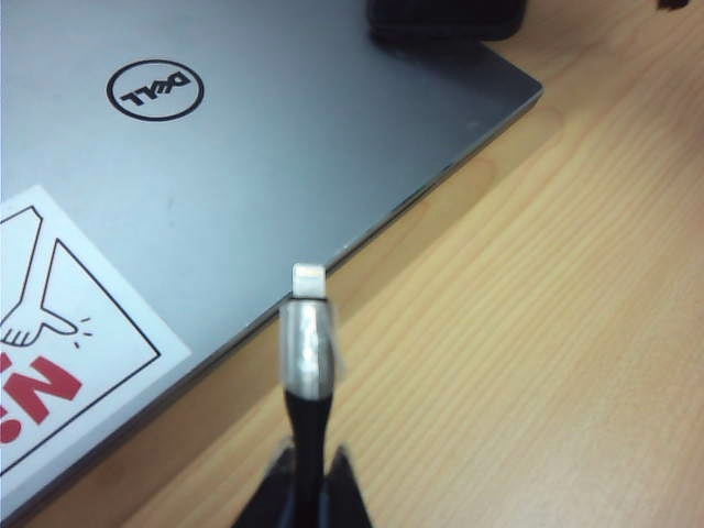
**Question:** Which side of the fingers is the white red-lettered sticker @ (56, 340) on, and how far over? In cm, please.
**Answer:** 8.7 to the left

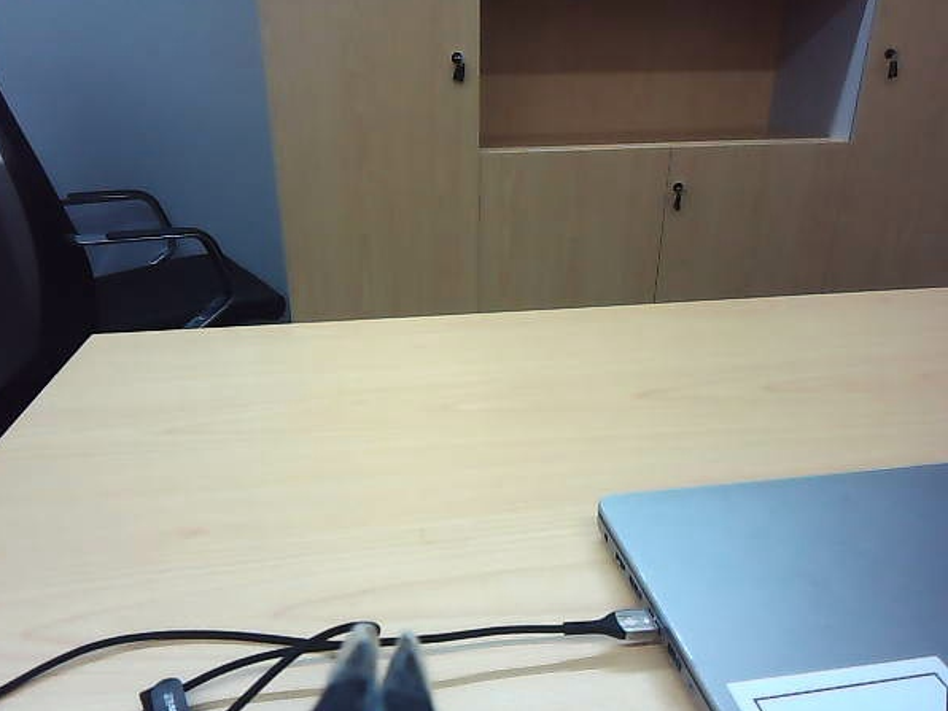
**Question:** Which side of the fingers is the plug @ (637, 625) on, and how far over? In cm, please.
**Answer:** 8.9 to the right

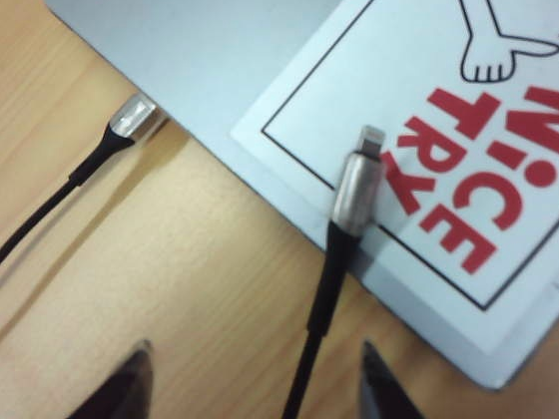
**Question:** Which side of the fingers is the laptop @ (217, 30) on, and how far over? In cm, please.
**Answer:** 1.8 to the left

